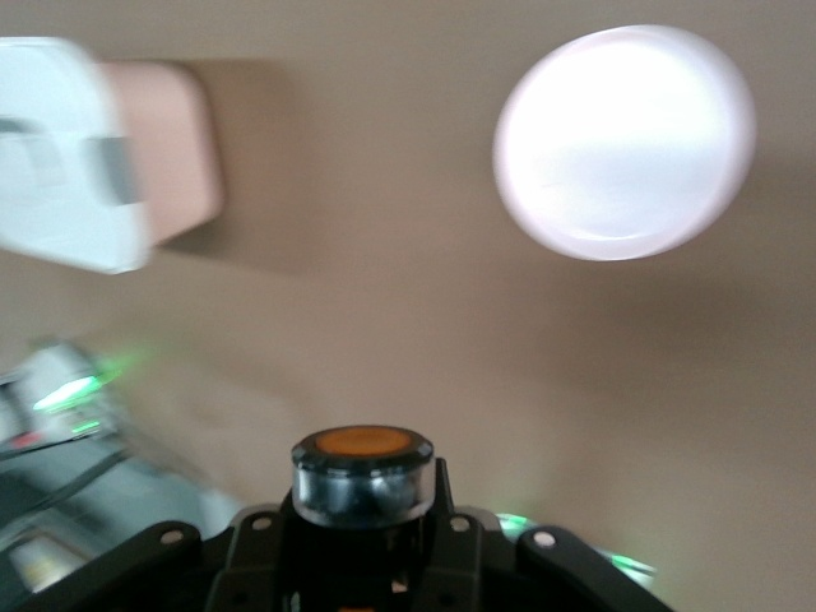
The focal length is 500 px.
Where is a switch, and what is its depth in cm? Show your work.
Position in the image: (364, 469)
Opposite edges: (292, 477), (432, 477)
Apparent span = 432 − 292 = 140 px
Real span ≈ 3.4 cm
Distance from the camera = focal length × real span ÷ apparent span = 500 × 3.4 ÷ 140 = 12.1 cm
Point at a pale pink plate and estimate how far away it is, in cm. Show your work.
Position in the image: (625, 140)
Opposite edges: (494, 143), (755, 143)
Apparent span = 755 − 494 = 261 px
Real span ≈ 20.6 cm
Distance from the camera = focal length × real span ÷ apparent span = 500 × 20.6 ÷ 261 = 39.5 cm
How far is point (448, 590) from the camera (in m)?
0.089
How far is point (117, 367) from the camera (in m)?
0.903
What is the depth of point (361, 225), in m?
0.557
